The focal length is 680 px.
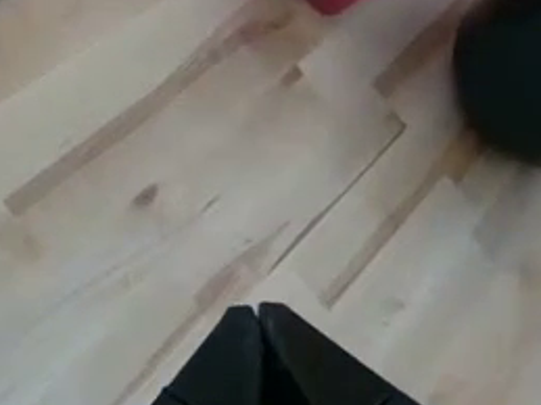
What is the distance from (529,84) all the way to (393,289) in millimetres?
168

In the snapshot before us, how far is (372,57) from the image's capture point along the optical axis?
1.690 ft

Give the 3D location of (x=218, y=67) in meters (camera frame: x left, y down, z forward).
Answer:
(0.035, -0.088, 0.442)

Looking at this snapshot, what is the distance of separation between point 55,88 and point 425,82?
286 millimetres

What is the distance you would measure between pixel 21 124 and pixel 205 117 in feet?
0.38

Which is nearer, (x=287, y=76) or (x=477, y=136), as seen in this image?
(x=287, y=76)

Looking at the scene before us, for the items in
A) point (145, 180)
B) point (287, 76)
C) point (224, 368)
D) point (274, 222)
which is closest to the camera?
point (224, 368)

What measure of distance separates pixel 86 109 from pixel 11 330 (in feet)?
0.44

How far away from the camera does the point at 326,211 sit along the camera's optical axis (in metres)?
0.45

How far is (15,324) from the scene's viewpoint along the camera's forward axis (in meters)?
0.33

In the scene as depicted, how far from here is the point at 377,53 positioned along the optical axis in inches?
20.40

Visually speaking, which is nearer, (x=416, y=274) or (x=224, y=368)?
(x=224, y=368)

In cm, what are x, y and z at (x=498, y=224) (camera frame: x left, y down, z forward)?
(-16.8, 1.7, 52.5)

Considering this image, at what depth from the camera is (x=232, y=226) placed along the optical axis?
0.41 m

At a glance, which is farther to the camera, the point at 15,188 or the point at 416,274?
the point at 416,274

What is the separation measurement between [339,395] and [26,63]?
351mm

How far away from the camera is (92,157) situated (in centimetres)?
38.0

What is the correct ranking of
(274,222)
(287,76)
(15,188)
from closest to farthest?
(15,188), (274,222), (287,76)

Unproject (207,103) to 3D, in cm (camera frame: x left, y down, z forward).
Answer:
(4.1, -6.3, 43.0)

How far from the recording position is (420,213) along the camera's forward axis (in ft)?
1.61

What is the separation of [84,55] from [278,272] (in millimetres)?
176

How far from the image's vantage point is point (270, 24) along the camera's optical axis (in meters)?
0.47

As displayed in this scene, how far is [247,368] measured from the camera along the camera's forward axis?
81mm
